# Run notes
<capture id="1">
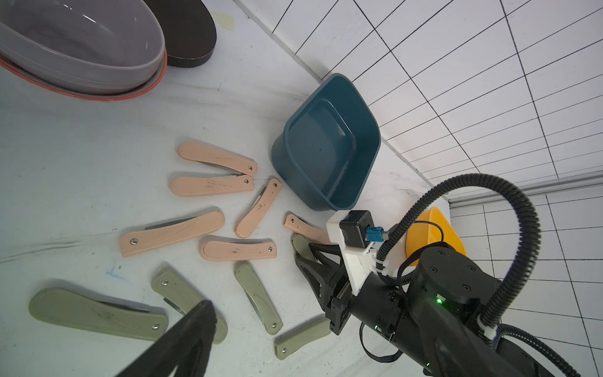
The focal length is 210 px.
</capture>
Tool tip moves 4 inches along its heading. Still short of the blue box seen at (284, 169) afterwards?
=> Yes.
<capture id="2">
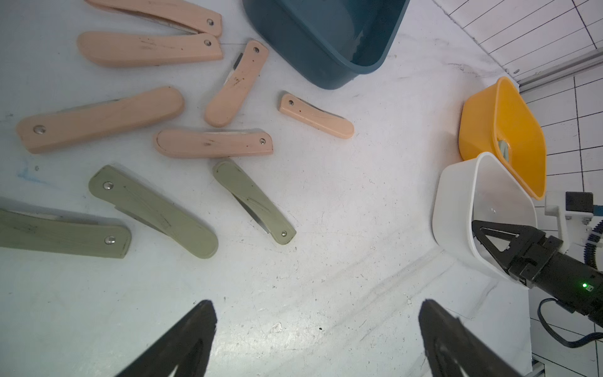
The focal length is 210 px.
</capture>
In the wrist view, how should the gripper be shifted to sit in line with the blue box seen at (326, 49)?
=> Right by 0.5 inches; up by 4.2 inches.
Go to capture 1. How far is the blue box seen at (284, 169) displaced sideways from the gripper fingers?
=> Left by 1.6 inches.
